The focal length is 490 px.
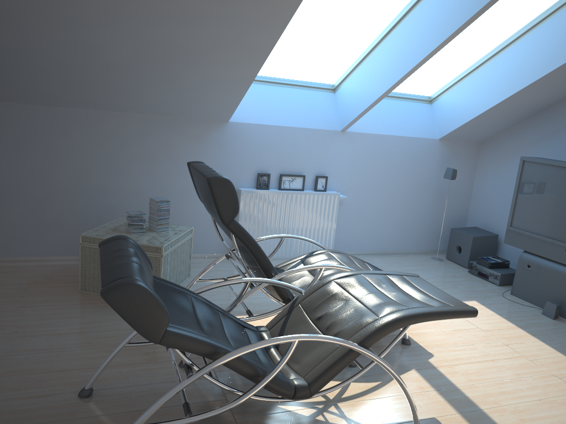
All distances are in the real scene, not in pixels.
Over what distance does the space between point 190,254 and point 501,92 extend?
367 cm

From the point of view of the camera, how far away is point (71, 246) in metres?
4.89

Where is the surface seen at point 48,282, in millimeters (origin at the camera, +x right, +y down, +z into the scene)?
(-2060, 624, 4304)

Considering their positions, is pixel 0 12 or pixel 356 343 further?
pixel 0 12

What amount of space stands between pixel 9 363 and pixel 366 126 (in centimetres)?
433

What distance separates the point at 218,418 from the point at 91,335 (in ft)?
4.21

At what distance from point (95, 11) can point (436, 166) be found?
14.5ft

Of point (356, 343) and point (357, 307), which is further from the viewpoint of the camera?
point (357, 307)

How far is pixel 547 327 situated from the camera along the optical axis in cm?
441

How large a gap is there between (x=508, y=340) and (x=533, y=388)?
756mm

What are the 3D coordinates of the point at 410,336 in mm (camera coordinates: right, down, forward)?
(1028, 1005, 3954)

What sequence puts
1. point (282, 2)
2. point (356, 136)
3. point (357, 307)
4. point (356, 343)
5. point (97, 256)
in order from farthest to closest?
1. point (356, 136)
2. point (97, 256)
3. point (282, 2)
4. point (357, 307)
5. point (356, 343)

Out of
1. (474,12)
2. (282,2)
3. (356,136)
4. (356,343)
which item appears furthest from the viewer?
(356,136)

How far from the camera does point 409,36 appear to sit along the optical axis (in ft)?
14.6

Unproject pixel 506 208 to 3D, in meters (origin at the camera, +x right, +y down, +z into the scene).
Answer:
(2.74, -0.04, 6.01)

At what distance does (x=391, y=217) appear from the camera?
6.17 meters

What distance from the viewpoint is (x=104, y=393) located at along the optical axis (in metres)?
2.81

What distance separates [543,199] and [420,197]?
5.22 ft

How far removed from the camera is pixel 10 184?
4.58 metres

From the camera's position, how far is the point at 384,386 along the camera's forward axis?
318 centimetres

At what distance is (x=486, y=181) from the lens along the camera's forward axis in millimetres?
6323

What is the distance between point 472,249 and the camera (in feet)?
19.5
